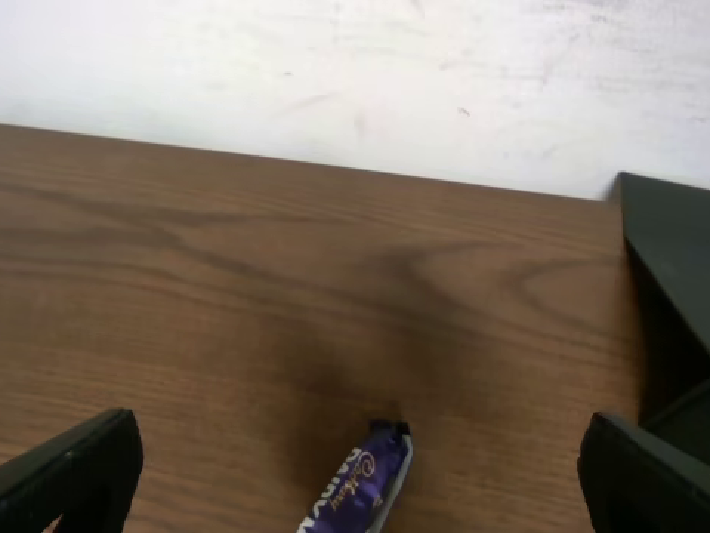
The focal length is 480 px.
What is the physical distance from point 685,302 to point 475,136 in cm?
20.8

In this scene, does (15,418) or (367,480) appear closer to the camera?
(367,480)

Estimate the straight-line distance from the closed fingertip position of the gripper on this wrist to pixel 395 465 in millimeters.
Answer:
176

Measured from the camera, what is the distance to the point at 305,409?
296 mm

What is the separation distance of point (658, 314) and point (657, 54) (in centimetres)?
19.1

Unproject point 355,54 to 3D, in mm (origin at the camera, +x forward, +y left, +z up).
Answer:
(385, -1, 171)

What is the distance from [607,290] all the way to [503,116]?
165mm

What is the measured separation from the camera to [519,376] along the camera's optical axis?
0.312 metres

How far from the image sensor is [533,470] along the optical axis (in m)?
0.278

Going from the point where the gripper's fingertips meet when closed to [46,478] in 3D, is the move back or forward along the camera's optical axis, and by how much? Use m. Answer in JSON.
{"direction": "back", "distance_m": 0.026}

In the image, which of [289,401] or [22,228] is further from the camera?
[22,228]

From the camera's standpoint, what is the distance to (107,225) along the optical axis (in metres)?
0.381

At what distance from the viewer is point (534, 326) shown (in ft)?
1.102

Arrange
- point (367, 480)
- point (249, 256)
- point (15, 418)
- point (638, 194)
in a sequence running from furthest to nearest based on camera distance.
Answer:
point (638, 194) → point (249, 256) → point (15, 418) → point (367, 480)

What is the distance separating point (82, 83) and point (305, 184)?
0.235m

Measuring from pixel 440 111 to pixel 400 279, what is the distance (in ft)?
0.511

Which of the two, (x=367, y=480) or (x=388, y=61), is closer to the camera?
(x=367, y=480)

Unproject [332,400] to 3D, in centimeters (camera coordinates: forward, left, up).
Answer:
(30.0, 1.4, -8.4)

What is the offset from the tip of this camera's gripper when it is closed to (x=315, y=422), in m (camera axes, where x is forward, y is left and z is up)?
(0.196, 0.023, -0.061)

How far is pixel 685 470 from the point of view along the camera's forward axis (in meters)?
0.068

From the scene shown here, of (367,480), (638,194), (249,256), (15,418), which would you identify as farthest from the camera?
(638,194)

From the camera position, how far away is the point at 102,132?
1.580 ft

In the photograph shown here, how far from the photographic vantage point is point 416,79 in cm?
39.3

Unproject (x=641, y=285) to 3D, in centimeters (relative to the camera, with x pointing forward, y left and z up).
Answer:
(36.0, -21.7, -1.4)

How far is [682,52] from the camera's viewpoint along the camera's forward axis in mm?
345

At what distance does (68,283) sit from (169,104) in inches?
7.66

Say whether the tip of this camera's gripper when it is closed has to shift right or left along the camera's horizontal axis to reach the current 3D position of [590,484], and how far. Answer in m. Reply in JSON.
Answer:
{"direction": "right", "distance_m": 0.046}
